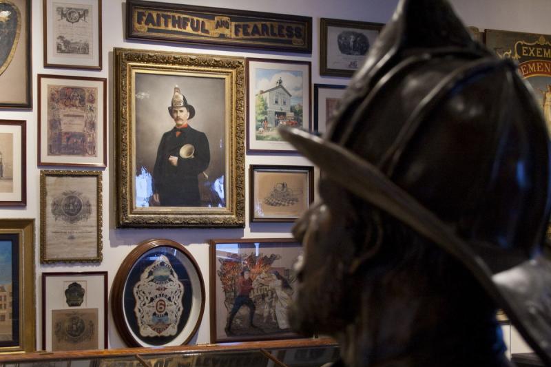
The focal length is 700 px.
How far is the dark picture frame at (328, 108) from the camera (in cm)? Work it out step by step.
Opposite edges: (325, 84), (322, 134)
True size ≈ 34.4 cm
Size in the image = sqrt((325 - 322)^2 + (134 - 84)^2) = 50 px
Distance = focal length * true size / size in the image = 700 * 34.4 / 50 = 481.6 cm
